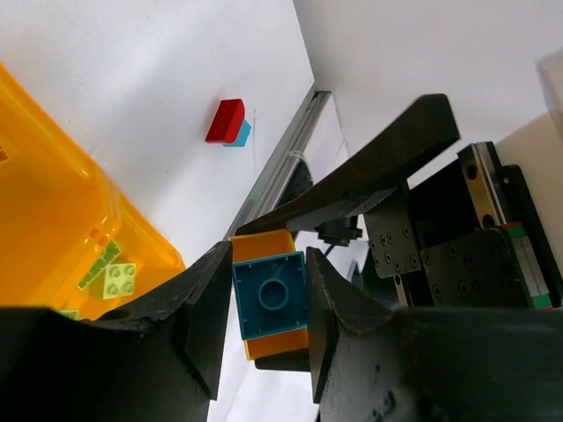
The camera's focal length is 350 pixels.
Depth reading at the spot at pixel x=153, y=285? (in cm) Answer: 34.0
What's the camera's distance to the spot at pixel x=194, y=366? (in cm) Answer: 8.7
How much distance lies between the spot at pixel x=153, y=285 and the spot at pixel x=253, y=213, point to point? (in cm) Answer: 23.4
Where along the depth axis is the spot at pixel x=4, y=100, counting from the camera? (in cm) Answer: 21.0
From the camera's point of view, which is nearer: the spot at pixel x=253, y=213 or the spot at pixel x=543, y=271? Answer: spot at pixel x=543, y=271
